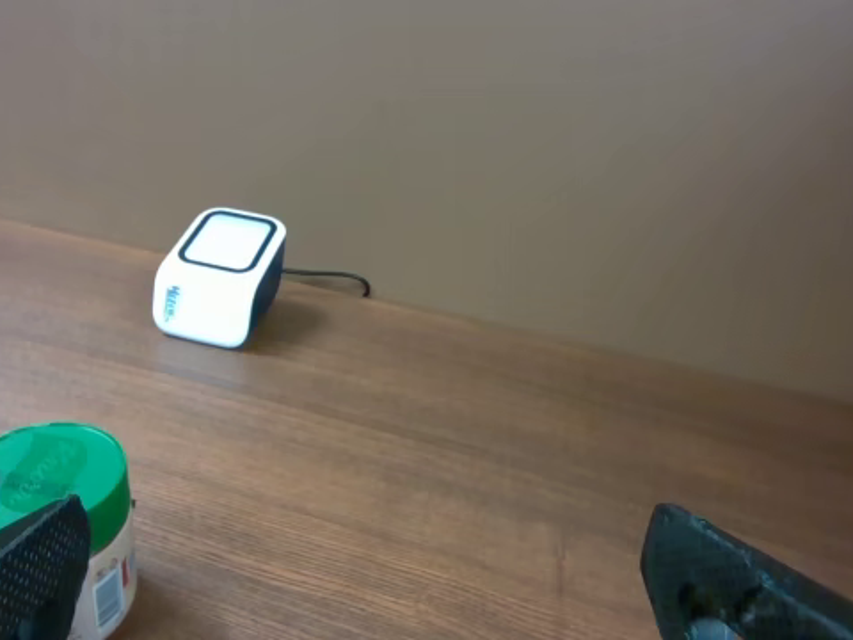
Prompt: Right or left: which way to slide the gripper toward the jar at pixel (48, 461)? Use a full sentence.
Response: With the gripper as reference, the jar at pixel (48, 461) sits to the left.

